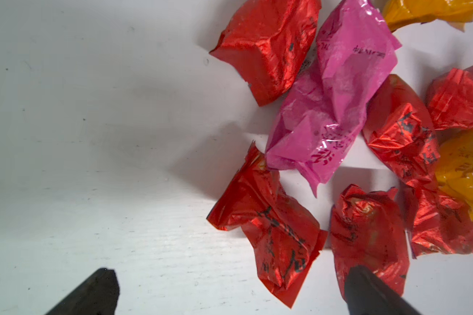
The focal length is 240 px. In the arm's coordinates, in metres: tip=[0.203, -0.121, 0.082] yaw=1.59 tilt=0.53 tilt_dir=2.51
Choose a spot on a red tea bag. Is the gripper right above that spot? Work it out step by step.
Red tea bag: at (467, 97)
Spot straight below the gripper: (198, 213)
Gap right in the image ≈ 0.212 m
Gap up in the image ≈ 0.077 m
Image right, in the arm's axes = (cos(yaw), sin(yaw)) = (cos(1.59), sin(1.59)) = (-0.019, 1.000)
Image up, in the arm's axes = (-sin(yaw), cos(yaw)) = (-1.000, -0.019)
Move = gap right · image right + gap up · image up = 0.212 · (-0.019, 1.000) + 0.077 · (-1.000, -0.019) = (-0.081, 0.211) m
Goal = tip + move = (0.203, -0.121) + (-0.081, 0.211) = (0.122, 0.090) m
Distance to move = √((-0.081)² + 0.211²) = 0.226 m
Lined up (within 0.02 m)? 0.226 ≥ 0.02, so no
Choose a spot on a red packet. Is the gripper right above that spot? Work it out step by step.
Red packet: at (369, 240)
Spot straight below the gripper: (198, 213)
Gap right in the image ≈ 0.119 m
Gap up in the image ≈ -0.022 m
Image right, in the arm's axes = (cos(yaw), sin(yaw)) = (cos(1.59), sin(1.59)) = (-0.019, 1.000)
Image up, in the arm's axes = (-sin(yaw), cos(yaw)) = (-1.000, -0.019)
Move = gap right · image right + gap up · image up = 0.119 · (-0.019, 1.000) + (-0.022) · (-1.000, -0.019) = (0.020, 0.119) m
Goal = tip + move = (0.203, -0.121) + (0.020, 0.119) = (0.223, -0.002) m
Distance to move = √(0.020² + 0.119²) = 0.121 m
Lined up (within 0.02 m)? 0.121 ≥ 0.02, so no
